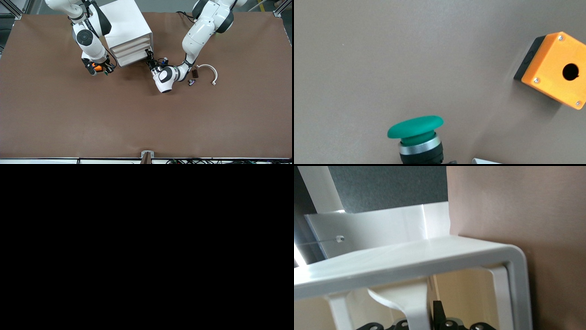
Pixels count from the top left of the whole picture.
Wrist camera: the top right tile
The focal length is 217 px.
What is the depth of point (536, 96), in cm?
33.0
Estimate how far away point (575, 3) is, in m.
0.309
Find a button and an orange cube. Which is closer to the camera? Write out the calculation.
Button: at (415, 132), depth ~ 13.6 cm
Orange cube: at (565, 70), depth ~ 26.8 cm
Compare the depths: 13.6 < 26.8
Closer to the camera: button
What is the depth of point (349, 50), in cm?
31.4
